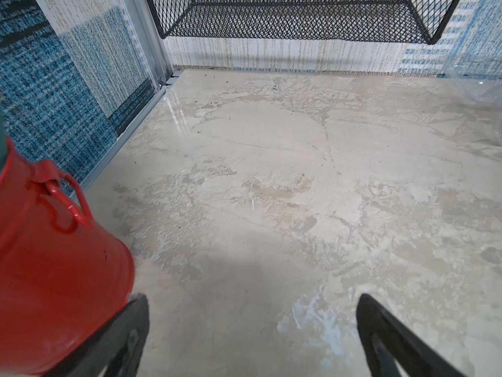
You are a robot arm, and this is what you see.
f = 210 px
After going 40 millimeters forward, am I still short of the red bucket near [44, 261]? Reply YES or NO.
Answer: NO.
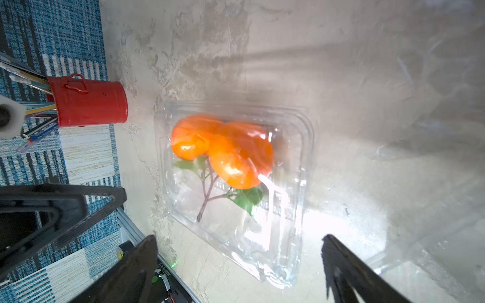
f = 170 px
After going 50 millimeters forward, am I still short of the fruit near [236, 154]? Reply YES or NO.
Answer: YES.
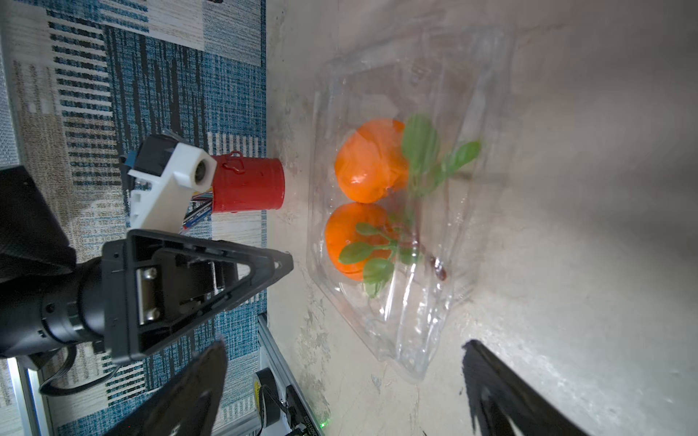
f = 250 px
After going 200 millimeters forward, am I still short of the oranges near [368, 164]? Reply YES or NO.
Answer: NO.
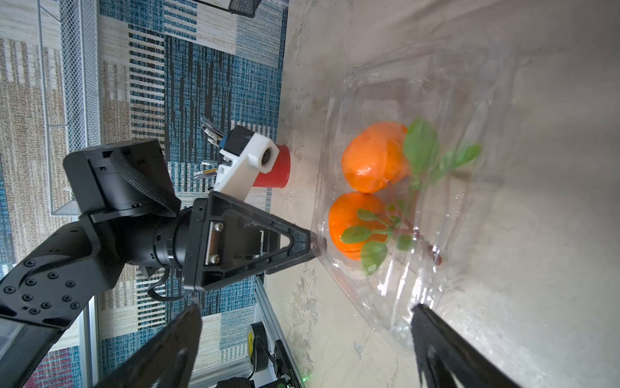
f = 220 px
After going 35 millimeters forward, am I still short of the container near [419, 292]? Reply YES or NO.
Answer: YES.
